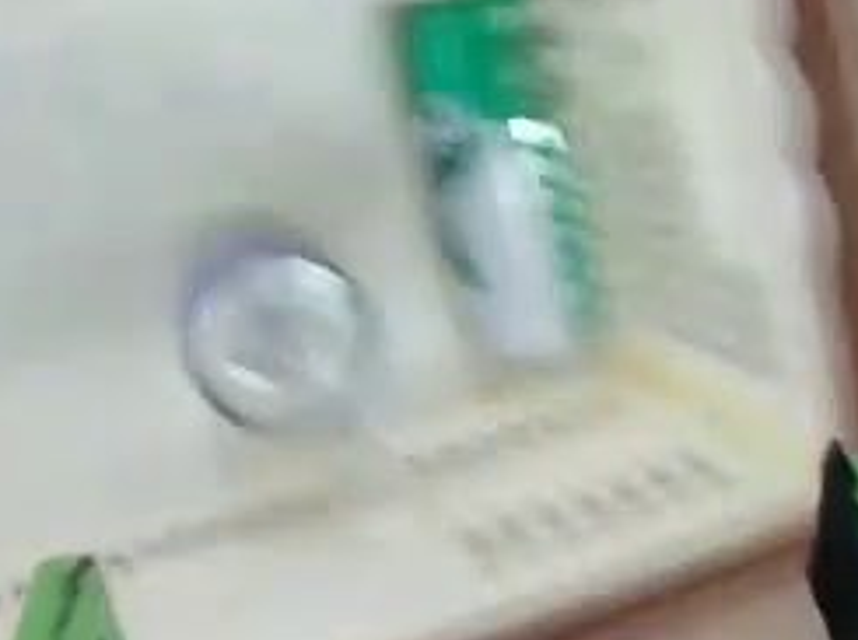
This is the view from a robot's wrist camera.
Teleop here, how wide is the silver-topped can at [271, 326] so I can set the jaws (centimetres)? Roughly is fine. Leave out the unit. 5
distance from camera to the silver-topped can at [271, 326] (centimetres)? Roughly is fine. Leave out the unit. 33
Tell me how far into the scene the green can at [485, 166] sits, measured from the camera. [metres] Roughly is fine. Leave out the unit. 0.42
